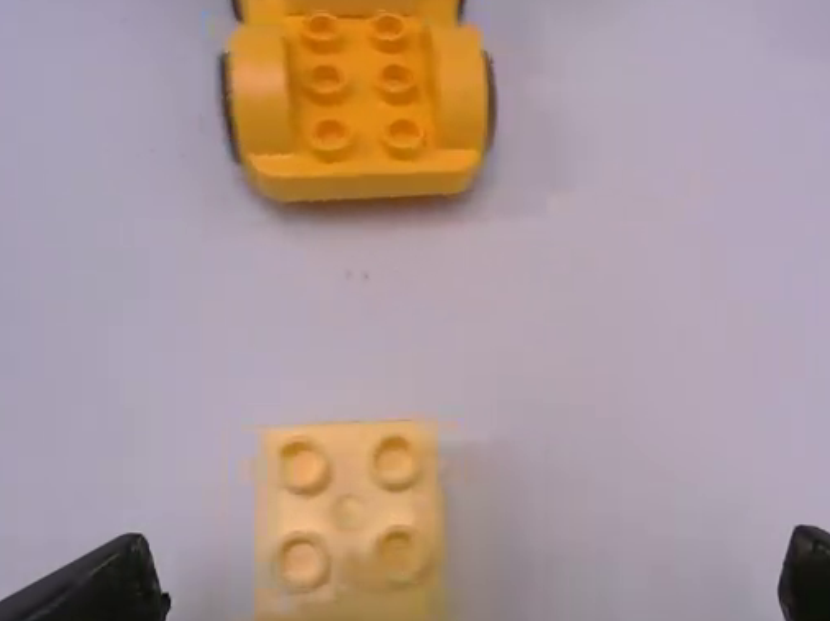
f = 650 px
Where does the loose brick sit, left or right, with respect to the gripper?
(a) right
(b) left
b
